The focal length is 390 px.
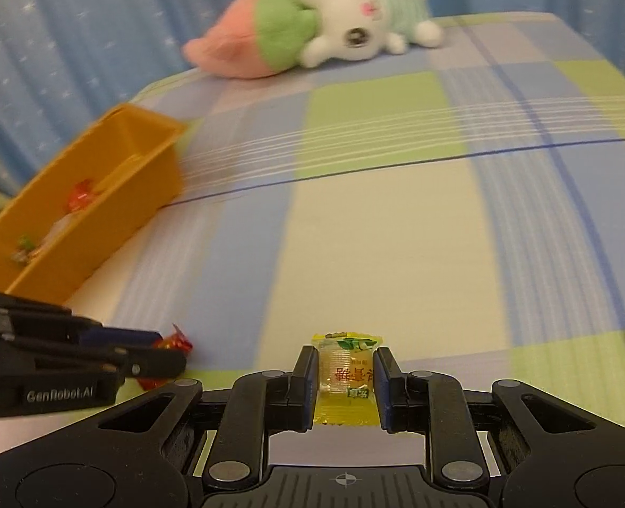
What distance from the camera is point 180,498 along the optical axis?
0.162 ft

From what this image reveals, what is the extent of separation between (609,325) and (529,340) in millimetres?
51

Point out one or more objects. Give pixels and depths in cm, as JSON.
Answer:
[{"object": "yellow wrapped candy", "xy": [347, 380], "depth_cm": 12.9}, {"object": "red candy", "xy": [174, 339], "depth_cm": 24.4}, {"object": "blue star-patterned curtain", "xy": [80, 1], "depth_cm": 62.6}]

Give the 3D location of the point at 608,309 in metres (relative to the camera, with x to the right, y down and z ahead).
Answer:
(0.168, 0.031, 0.179)

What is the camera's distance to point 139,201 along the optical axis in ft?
1.129

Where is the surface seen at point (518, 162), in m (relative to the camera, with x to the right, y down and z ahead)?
(0.160, -0.073, 0.276)

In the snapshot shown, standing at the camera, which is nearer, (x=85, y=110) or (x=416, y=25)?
(x=416, y=25)

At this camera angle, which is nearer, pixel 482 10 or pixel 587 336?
pixel 587 336

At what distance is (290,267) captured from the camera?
0.903 ft

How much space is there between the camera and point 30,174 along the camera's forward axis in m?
1.037

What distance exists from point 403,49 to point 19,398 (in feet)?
1.719

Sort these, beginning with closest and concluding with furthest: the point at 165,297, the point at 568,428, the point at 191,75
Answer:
the point at 568,428 < the point at 165,297 < the point at 191,75

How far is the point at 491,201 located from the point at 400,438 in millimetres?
174

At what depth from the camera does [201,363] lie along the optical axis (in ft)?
0.799

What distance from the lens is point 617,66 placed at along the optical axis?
1.962ft

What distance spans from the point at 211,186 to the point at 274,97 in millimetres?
169

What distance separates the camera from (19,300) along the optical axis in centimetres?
20.4

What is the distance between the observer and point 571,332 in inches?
7.11
